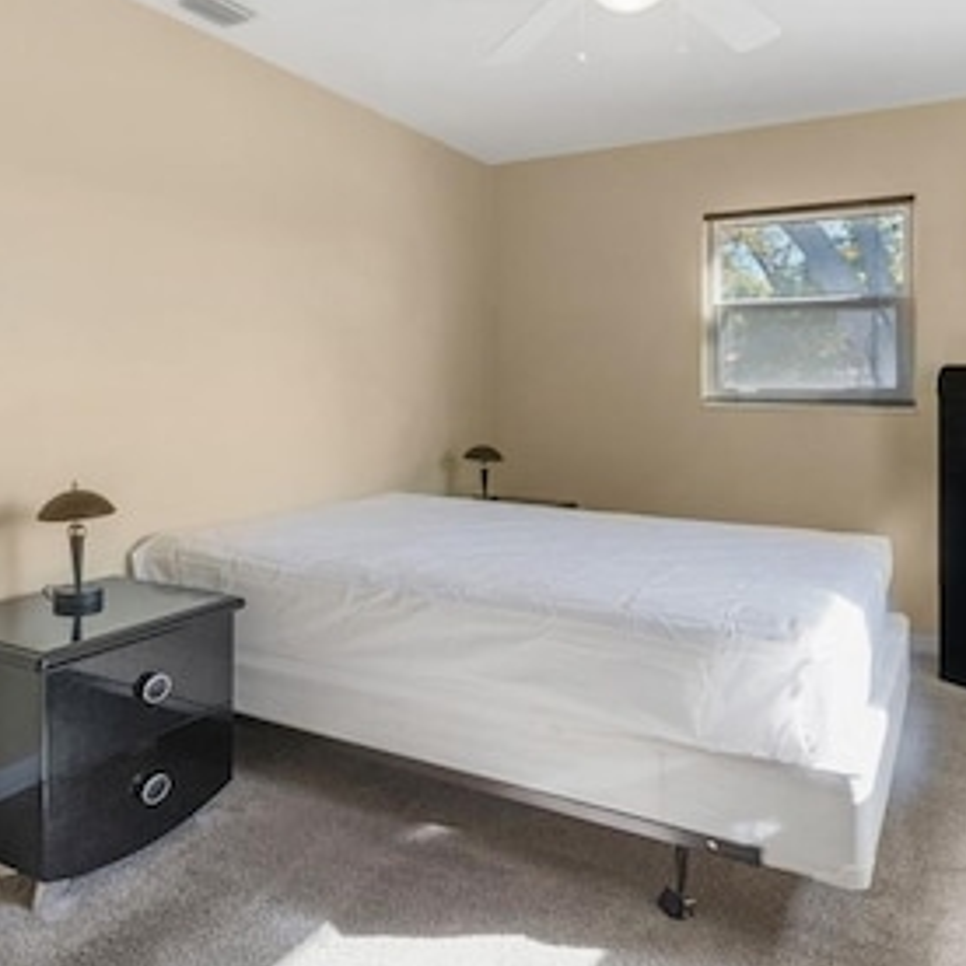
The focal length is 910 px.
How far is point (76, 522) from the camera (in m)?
2.45
